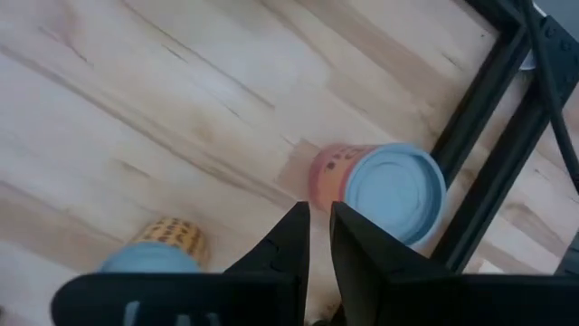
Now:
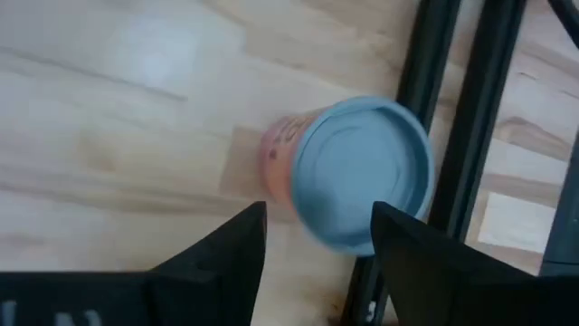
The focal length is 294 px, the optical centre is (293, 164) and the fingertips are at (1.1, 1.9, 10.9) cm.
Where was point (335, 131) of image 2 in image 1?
[383, 162]
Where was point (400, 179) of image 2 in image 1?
[417, 211]
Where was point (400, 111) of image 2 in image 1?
[431, 162]
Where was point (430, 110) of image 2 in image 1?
[453, 172]
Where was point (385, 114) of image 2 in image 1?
[421, 161]
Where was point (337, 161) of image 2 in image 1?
[379, 181]
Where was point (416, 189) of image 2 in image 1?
[426, 223]
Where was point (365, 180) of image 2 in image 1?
[394, 201]
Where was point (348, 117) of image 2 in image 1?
[395, 155]
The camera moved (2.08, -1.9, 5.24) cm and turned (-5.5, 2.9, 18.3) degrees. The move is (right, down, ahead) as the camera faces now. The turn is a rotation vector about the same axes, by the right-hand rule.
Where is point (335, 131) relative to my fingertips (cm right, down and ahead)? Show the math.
Match in image 1: (383, 162)
Lens distortion: small
Without the rotation = (383, 162) rotated by (5.5, -2.9, -18.3) degrees = (358, 109)
Disparity in x = 358 − 335 = 23 px
Pixels from centre = 358 − 293 = 65 px
Depth = (focal length × move right − pixels from centre × move ahead) / disparity = (294 × 2.08 − 65 × 5.24) / 23 = (611.52 − 340.6) / 23 = 270.92 / 23 = 11.8 cm
Right of the camera = (x − centre x) × depth / focal length = (335 − 293) × 11.8 / 294 = 1.7 cm
Down from the camera = (y − centre y) × depth / focal length = (131 − 164) × 11.8 / 294 = -1.3 cm
Offset = (right, down, depth) − fingertips = (1.7, -1.3, 11.8) − (1.1, 1.9, 10.9) = (0.6, -3.2, 0.9) cm
Between the fingers? no
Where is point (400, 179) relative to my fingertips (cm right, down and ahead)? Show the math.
Match in image 1: (417, 211)
Lens distortion: small
Without the rotation = (417, 211) rotated by (5.5, -2.9, -18.3) degrees = (403, 144)
Disparity in y = 144 − 179 = -35 px
Pixels from centre = 144 − 164 = -20 px
Depth = (focal length × move down − pixels from centre × move ahead) / disparity = (294 × (-1.9) − (-20) × 5.24) / (-35) = (-558.6 − (-104.8)) / (-35) = -453.8 / (-35) = 13.0 cm
Right of the camera = (x − centre x) × depth / focal length = (400 − 293) × 13.0 / 294 = 4.7 cm
Down from the camera = (y − centre y) × depth / focal length = (179 − 164) × 13.0 / 294 = 0.7 cm
Offset = (right, down, depth) − fingertips = (4.7, 0.7, 13.0) − (1.1, 1.9, 10.9) = (3.6, -1.2, 2.1) cm
Between the fingers? no
